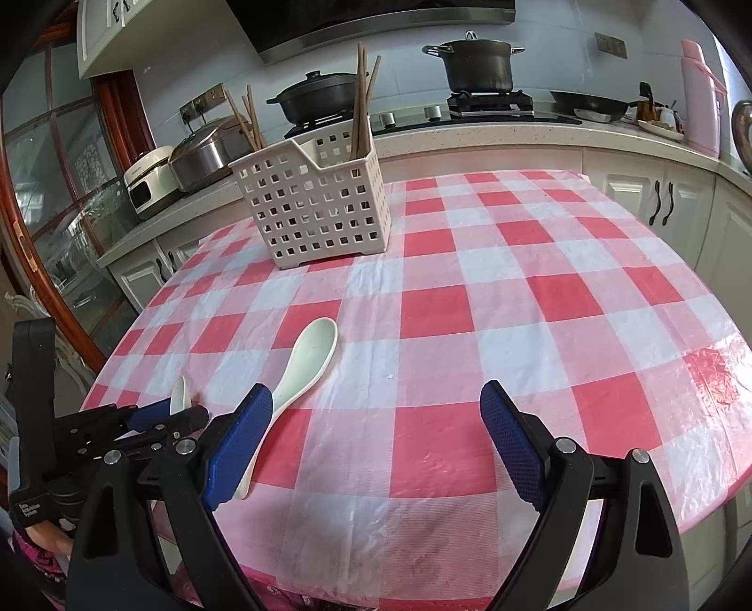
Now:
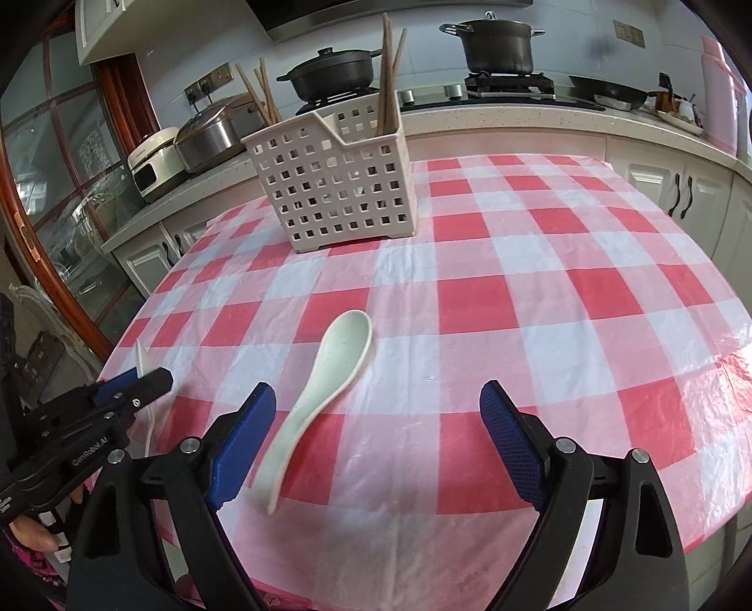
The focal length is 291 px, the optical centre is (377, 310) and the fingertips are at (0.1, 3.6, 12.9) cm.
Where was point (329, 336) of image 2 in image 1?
[300, 342]
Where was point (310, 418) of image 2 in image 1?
[279, 412]
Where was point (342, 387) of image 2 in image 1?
[308, 385]
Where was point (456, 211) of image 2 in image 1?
[427, 228]
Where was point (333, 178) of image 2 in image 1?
[310, 200]
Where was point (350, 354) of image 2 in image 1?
[319, 357]
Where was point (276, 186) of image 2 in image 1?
[260, 207]
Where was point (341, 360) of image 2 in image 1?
[311, 362]
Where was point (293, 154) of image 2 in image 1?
[274, 178]
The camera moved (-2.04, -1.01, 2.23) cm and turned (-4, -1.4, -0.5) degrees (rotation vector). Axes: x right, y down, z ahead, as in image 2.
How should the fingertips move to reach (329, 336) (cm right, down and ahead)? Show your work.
Match in image 1: (300, 342)
Lens distortion: too large to triangulate
Estimated depth ≈ 19.7 cm
Right of the camera = (x − centre x) × depth / focal length = (329 − 377) × 19.7 / 291 = -3.2 cm
Down from the camera = (y − centre y) × depth / focal length = (336 − 310) × 19.7 / 291 = 1.8 cm
From the fingertips = (right, down, depth) − fingertips = (-3.2, 1.8, 19.7) − (0.1, 3.6, 12.9) = (-3.3, -1.8, 6.8) cm
Would closing now pinch that exact spot? no
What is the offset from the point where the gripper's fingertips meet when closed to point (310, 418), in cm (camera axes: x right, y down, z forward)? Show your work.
Match in image 1: (279, 412)
Lens distortion: small
Corrected for the turn = (279, 412) rotated by (4, 1.4, 0.5) degrees = (288, 388)
Disparity in y = 388 − 418 = -30 px
Pixels from centre = 388 − 310 = 78 px
Depth = (focal length × move down − pixels from centre × move ahead) / disparity = (291 × (-1.01) − 78 × 2.23) / (-30) = (-293.91 − 173.94) / (-30) = -467.85 / (-30) = 15.6 cm
Right of the camera ≈ -3.9 cm
Down from the camera ≈ 6.2 cm
From the fingertips = (right, down, depth) − fingertips = (-3.9, 6.2, 15.6) − (0.1, 3.6, 12.9) = (-4.0, 2.6, 2.7) cm
Would closing now pinch that exact spot? no
